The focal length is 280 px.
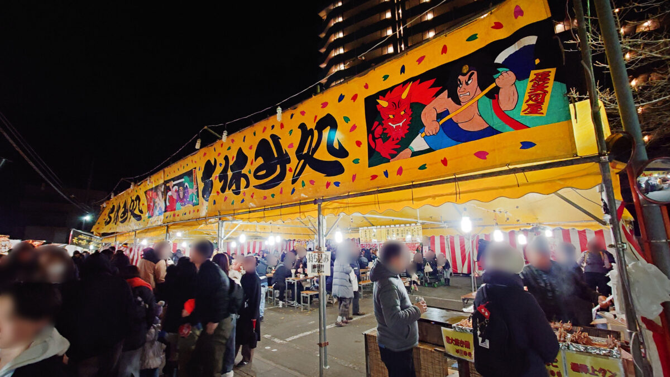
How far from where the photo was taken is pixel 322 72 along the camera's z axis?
201 feet

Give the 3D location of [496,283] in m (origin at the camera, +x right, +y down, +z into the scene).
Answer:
(1.47, 0.87, 2.56)

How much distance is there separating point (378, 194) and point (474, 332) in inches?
93.2

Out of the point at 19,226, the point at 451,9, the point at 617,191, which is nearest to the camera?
the point at 617,191

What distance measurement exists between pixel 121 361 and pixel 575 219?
9704mm

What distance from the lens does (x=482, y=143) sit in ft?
11.6

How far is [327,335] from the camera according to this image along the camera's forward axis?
7.30 meters

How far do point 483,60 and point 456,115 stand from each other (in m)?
0.77

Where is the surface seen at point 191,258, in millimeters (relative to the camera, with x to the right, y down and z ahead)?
(-2350, 1154, 4582)

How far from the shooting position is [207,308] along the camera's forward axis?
4117 mm

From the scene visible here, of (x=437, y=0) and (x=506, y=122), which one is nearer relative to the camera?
(x=506, y=122)

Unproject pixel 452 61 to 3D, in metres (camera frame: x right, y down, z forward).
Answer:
(1.67, -1.80, 3.97)

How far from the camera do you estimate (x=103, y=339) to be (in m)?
3.13

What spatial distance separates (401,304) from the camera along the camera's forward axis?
3.39 m

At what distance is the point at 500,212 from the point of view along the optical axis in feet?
27.8

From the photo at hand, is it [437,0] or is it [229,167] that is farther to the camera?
[437,0]

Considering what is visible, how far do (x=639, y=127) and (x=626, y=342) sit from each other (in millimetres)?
2956

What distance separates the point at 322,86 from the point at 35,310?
18.1 feet

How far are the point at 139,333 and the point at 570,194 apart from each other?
782cm

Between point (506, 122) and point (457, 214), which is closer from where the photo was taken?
point (506, 122)

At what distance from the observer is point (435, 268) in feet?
51.3

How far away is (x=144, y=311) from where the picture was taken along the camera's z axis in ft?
12.8

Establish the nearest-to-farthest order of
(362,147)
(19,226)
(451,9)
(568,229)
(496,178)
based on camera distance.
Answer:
(496,178) → (362,147) → (568,229) → (19,226) → (451,9)
